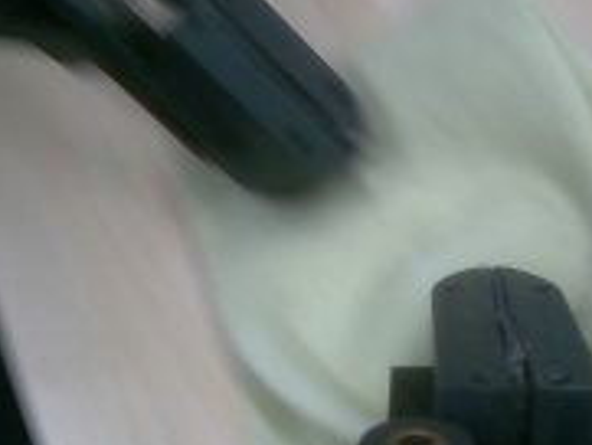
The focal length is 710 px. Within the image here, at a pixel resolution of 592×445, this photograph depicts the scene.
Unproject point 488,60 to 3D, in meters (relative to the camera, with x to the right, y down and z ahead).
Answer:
(0.043, -0.036, 0.155)

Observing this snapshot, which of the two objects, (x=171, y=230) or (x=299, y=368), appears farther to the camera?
(x=171, y=230)

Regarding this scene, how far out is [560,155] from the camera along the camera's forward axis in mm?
121

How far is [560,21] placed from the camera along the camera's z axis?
0.520 feet

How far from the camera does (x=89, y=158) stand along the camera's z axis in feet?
0.587

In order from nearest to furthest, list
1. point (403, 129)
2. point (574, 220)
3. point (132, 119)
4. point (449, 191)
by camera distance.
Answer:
point (574, 220) → point (449, 191) → point (403, 129) → point (132, 119)

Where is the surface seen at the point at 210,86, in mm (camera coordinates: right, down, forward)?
(-14, -23, 127)

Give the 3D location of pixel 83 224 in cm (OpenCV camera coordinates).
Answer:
(-4.6, 0.1, 17.0)

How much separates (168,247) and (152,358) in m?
0.025

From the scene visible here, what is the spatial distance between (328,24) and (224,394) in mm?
93

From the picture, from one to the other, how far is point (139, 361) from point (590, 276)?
0.292ft

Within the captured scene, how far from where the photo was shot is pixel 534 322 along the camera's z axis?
8.0cm

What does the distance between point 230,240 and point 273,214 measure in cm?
1.1

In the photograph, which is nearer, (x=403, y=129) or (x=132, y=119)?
(x=403, y=129)

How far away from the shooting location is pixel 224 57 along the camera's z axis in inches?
4.99

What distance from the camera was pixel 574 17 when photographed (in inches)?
6.22

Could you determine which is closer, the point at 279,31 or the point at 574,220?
the point at 574,220

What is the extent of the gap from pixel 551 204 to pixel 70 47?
8.4 centimetres

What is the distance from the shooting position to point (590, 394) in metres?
0.065

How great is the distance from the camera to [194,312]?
0.150 metres

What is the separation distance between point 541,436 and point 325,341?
0.063 m

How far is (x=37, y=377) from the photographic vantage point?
15.3 cm

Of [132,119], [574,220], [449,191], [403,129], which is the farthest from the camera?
[132,119]
